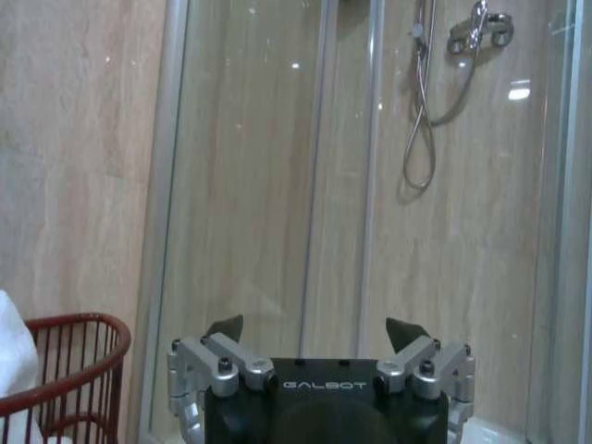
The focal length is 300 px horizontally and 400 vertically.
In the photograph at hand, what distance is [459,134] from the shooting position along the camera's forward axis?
1070 mm

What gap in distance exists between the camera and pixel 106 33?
1.848 ft

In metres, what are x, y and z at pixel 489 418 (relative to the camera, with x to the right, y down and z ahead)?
(0.608, 0.455, 0.951)

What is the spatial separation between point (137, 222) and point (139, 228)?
1.1cm

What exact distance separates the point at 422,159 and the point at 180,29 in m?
0.857

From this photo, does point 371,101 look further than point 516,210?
No

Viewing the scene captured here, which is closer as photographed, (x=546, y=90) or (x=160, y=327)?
(x=160, y=327)

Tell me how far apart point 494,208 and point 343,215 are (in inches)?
30.86

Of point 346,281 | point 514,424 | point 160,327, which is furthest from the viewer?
point 514,424

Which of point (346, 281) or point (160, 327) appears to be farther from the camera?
point (160, 327)

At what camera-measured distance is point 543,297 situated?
91.3 centimetres

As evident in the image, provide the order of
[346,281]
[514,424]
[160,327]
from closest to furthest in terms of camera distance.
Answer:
[346,281]
[160,327]
[514,424]

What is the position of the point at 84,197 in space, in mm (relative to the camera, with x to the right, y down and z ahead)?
(-371, -36, 540)

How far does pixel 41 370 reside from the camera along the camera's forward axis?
1.573 feet

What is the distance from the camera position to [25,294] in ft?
1.561

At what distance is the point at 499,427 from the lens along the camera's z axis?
93.5cm

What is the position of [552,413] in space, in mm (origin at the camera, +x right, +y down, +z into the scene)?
(746, 411, 882)

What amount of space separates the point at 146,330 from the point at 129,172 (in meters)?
0.239

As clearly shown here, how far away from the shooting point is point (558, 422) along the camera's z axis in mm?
877

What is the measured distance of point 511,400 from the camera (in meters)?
0.926

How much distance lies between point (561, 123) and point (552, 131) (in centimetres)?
2.8

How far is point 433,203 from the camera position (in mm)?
1085

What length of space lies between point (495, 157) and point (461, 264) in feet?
0.949
